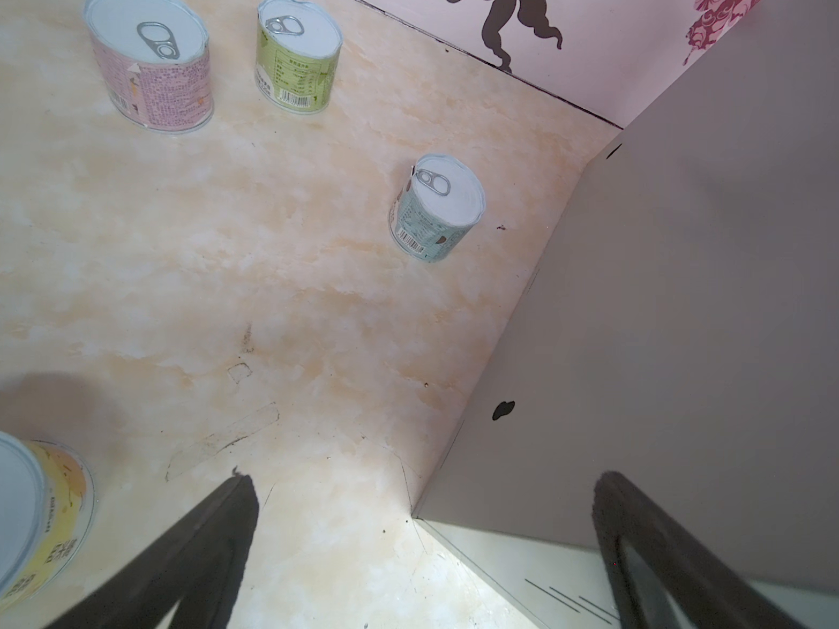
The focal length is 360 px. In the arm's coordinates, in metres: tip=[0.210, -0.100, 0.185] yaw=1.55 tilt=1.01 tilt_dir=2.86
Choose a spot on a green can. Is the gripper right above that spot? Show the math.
Green can: at (299, 43)
Going straight down, the gripper lands at: (317, 501)
Gap right in the picture ≈ -0.067 m
Gap up in the picture ≈ 0.336 m
Picture right, in the arm's axes = (cos(yaw), sin(yaw)) = (cos(1.55), sin(1.55)) = (0.021, 1.000)
Picture up, in the arm's axes = (-sin(yaw), cos(yaw)) = (-1.000, 0.021)
Move = gap right * picture right + gap up * picture up = -0.067 * (0.021, 1.000) + 0.336 * (-1.000, 0.021) = (-0.337, -0.060) m
New position = tip + move = (0.210, -0.100) + (-0.337, -0.060) = (-0.127, -0.160) m
Distance to move = sqrt((-0.337)^2 + (-0.060)^2) = 0.342 m
Lined up (within 0.02 m)? 0.342 >= 0.02, so no
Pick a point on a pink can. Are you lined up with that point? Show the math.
Pink can: at (149, 36)
Going straight down, the gripper lands at: (317, 501)
Gap right in the picture ≈ -0.163 m
Gap up in the picture ≈ 0.276 m
Picture right, in the arm's axes = (cos(yaw), sin(yaw)) = (cos(1.55), sin(1.55)) = (0.021, 1.000)
Picture up, in the arm's axes = (-sin(yaw), cos(yaw)) = (-1.000, 0.021)
Move = gap right * picture right + gap up * picture up = -0.163 * (0.021, 1.000) + 0.276 * (-1.000, 0.021) = (-0.279, -0.157) m
New position = tip + move = (0.210, -0.100) + (-0.279, -0.157) = (-0.069, -0.257) m
Distance to move = sqrt((-0.279)^2 + (-0.157)^2) = 0.320 m
Lined up (within 0.02 m)? 0.320 >= 0.02, so no
